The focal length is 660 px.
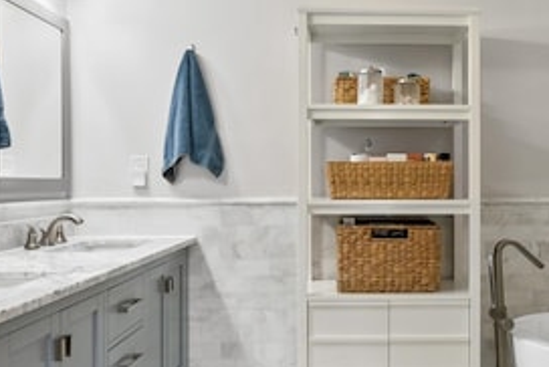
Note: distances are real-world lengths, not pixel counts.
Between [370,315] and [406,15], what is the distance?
1.17 m

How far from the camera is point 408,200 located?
2.52 meters

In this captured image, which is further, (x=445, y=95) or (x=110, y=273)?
(x=445, y=95)

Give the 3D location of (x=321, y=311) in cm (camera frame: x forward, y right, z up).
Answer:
(257, 19, -49)

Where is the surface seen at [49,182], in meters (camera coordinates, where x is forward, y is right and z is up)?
(2.86, -0.91, 0.01)

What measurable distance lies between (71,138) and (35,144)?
33 centimetres

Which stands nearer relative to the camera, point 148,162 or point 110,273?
point 110,273

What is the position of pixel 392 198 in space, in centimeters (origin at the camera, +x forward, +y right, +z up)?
(254, 46, -6)

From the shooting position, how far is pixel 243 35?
2.99 m

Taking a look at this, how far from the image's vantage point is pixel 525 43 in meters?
2.86

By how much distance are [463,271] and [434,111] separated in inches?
29.5

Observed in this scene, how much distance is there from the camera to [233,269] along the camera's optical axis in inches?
118

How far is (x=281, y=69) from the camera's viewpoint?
2971 millimetres

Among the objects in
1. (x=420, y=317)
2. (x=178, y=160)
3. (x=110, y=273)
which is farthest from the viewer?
(x=178, y=160)

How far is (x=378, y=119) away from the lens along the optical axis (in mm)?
2547

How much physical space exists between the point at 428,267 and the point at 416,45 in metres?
1.01

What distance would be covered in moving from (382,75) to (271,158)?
63 centimetres

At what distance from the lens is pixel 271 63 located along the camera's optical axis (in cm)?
298

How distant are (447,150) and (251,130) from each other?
35.0 inches

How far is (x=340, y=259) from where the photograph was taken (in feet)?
8.56

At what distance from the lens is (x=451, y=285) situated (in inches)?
106

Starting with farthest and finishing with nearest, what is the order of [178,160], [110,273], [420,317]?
[178,160], [420,317], [110,273]
